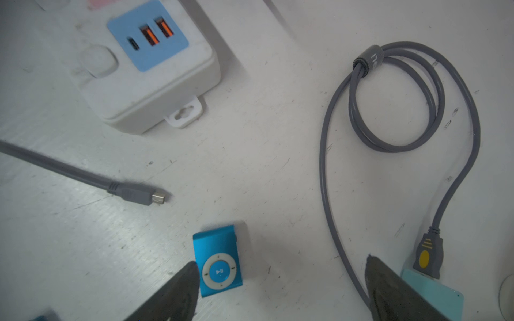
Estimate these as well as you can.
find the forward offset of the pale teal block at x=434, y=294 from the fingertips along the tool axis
About 2.6 centimetres.

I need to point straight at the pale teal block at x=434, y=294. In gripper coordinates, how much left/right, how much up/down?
The sideways and vertical offset from the gripper's axis to the pale teal block at x=434, y=294 is 13.0 centimetres to the right and 6.5 centimetres down.

